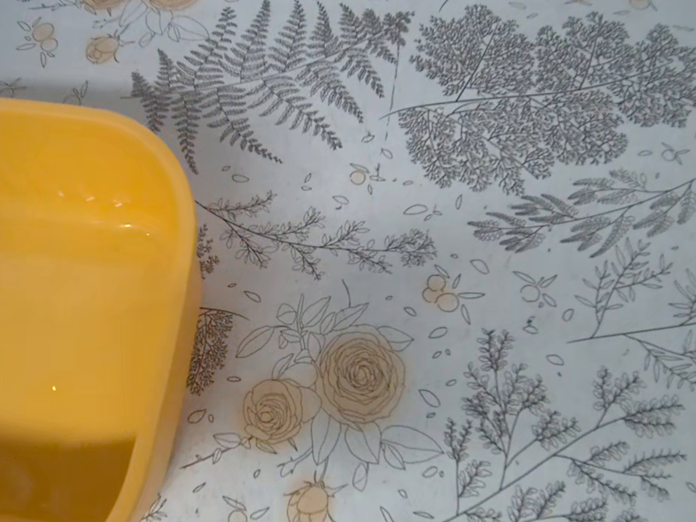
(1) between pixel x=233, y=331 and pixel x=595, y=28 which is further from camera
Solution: Pixel x=595, y=28.
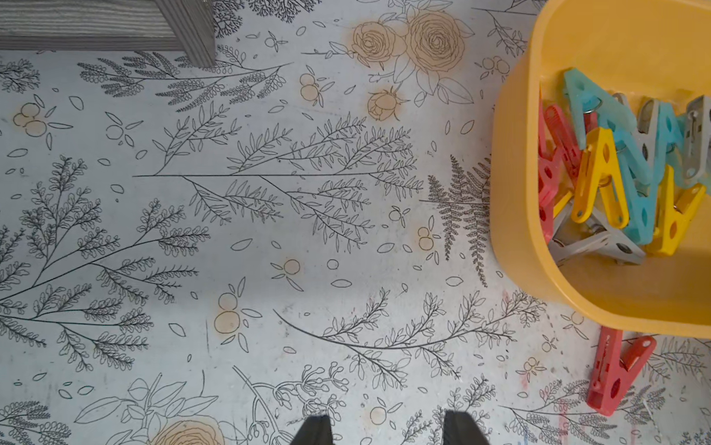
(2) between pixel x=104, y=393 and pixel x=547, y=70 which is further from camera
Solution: Pixel x=547, y=70.
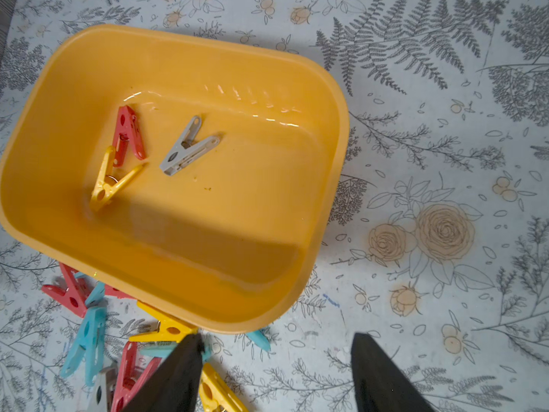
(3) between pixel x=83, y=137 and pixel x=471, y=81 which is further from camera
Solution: Pixel x=83, y=137.
